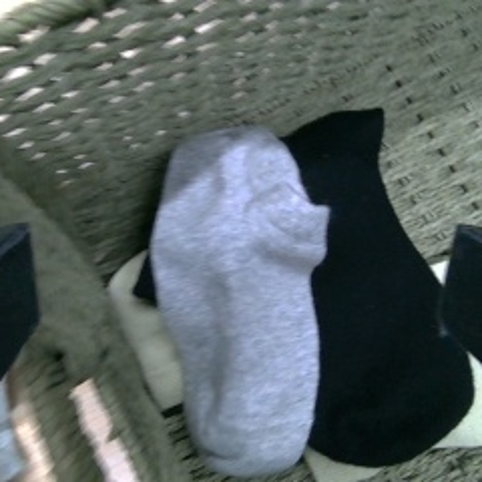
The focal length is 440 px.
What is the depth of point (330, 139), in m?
0.208
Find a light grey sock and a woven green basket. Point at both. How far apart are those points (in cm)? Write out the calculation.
Light grey sock: pixel (237, 235), depth ~ 16.3 cm
Woven green basket: pixel (53, 105), depth ~ 14.8 cm
Difference in the image plane ~ 7.7 cm
Depth difference = 16.3 - 14.8 = 1.5 cm
Straight-line distance = sqrt(difference in the image plane**2 + depth difference**2) = sqrt(7.7**2 + 1.5**2) = 7.8 cm
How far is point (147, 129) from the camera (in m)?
0.190
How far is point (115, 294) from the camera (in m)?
0.202
